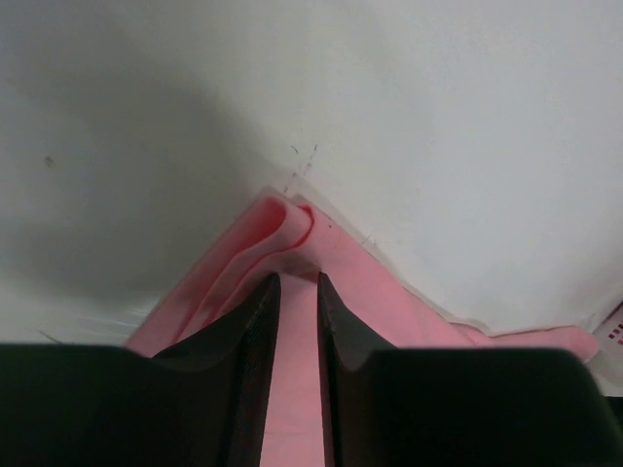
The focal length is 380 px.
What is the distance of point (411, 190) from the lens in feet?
0.55

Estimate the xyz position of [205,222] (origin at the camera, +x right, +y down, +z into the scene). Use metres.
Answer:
(-0.033, -0.005, 0.121)

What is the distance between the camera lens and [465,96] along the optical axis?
0.15 metres

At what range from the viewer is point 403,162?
0.15 meters

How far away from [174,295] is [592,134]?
0.848ft

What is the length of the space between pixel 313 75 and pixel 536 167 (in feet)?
0.54

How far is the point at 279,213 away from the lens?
0.434 feet

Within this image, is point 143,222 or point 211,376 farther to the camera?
point 143,222

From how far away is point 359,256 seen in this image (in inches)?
6.63

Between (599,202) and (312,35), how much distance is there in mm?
305

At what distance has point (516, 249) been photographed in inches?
10.39

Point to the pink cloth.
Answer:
(292, 220)

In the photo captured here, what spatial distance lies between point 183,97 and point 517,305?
32.4 centimetres

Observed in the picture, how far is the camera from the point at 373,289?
0.609 ft

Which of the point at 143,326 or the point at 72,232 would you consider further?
the point at 143,326

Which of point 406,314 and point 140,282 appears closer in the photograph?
point 140,282

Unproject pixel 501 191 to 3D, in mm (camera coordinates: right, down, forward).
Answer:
(105, -25, 210)

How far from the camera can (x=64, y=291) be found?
10.8 cm
